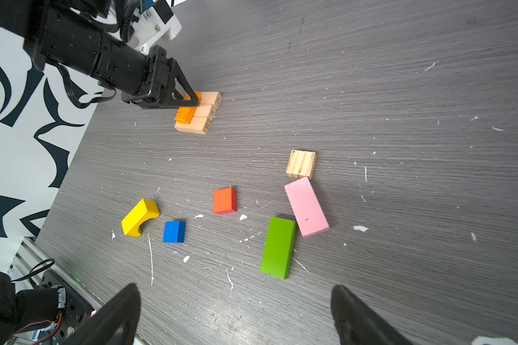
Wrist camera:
[request] Which side of the pink block seen at (311, 221), left or right as the camera sees it, would you poke so that it slides farther from the blue block seen at (175, 228)?
[reply] left
[request] If a robot used the pink block seen at (311, 221)'s position as its estimate of where the blue block seen at (175, 228) is, which way would that estimate be off in the image, left or right?
[reply] right
